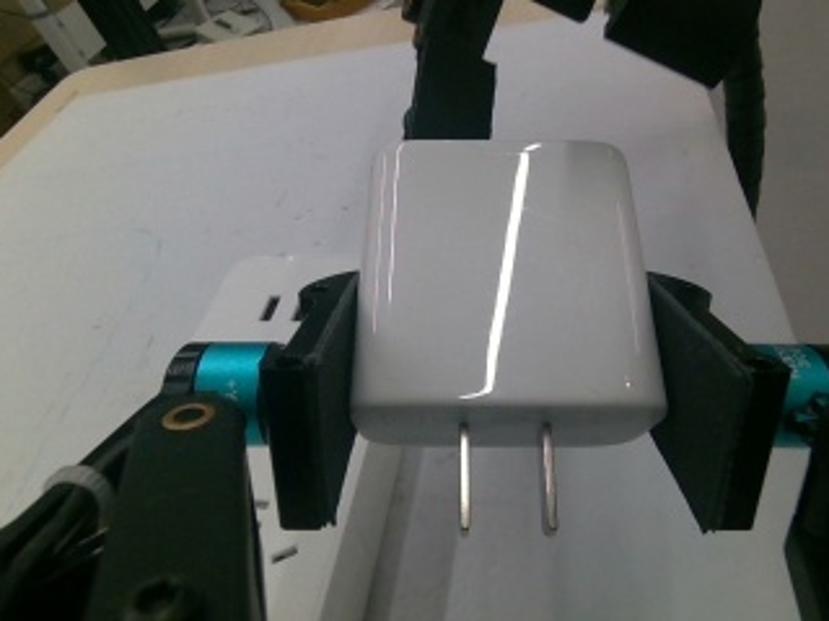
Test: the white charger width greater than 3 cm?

yes

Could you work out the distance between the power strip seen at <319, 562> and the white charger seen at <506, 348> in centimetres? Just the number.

9.9

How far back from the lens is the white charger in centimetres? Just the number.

9.0

